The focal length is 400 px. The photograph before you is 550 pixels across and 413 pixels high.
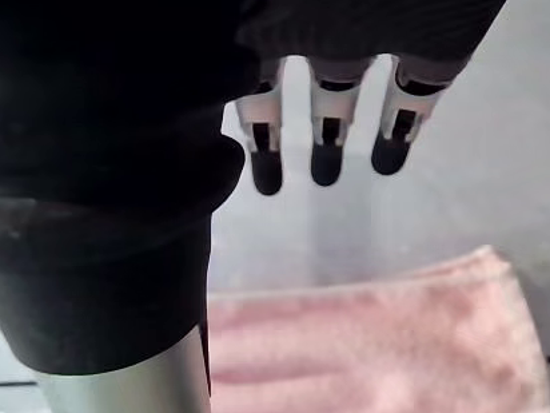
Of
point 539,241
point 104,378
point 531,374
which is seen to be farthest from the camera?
point 539,241

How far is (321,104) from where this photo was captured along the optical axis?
0.453 ft

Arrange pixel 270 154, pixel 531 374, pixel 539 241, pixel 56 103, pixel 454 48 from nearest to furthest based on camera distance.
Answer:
pixel 56 103
pixel 454 48
pixel 270 154
pixel 531 374
pixel 539 241

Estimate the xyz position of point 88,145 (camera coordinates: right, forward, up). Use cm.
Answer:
(-2.1, 5.0, 0.7)

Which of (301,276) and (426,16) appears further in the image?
(301,276)

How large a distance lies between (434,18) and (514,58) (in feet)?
1.39

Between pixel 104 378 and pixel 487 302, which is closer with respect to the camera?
pixel 104 378

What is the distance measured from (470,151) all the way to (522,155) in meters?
0.05

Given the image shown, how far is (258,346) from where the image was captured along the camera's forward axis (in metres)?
0.39

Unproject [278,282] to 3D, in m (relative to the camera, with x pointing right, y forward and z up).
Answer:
(0.004, 0.456, -0.087)

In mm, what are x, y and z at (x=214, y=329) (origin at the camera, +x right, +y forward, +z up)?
(-60, 403, -123)

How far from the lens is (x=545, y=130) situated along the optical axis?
407mm

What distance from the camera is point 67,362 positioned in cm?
6.5

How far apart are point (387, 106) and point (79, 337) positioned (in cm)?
12.2

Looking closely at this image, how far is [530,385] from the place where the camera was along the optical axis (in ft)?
0.99

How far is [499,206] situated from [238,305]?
0.962ft

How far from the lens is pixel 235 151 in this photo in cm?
6.9

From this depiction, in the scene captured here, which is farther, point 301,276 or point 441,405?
point 301,276

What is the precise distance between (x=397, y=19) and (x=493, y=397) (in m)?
0.34

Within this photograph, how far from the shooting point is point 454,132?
42.6 centimetres

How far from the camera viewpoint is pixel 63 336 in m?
0.06

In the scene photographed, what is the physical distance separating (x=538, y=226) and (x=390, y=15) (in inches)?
16.40

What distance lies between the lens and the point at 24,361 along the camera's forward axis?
2.64 inches
